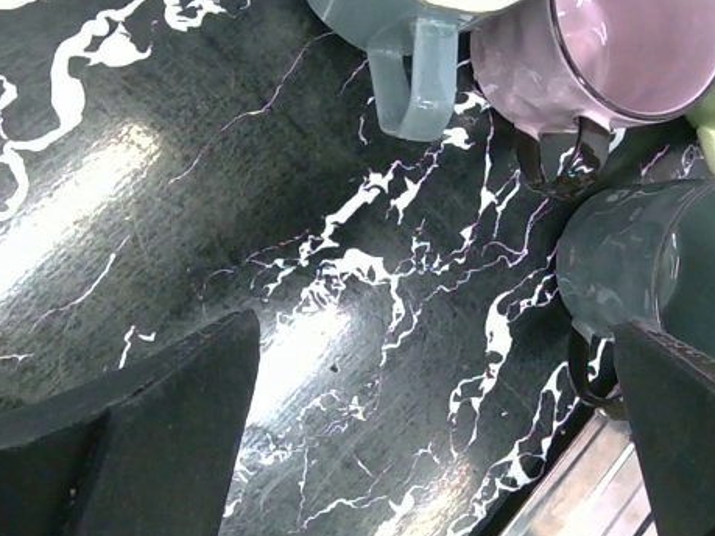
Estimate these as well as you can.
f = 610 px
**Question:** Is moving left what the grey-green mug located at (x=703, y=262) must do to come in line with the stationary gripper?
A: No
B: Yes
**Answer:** B

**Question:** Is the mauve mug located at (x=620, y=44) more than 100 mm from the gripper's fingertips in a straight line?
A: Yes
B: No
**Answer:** A

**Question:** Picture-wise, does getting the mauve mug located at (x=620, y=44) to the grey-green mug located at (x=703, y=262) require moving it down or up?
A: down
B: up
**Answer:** A

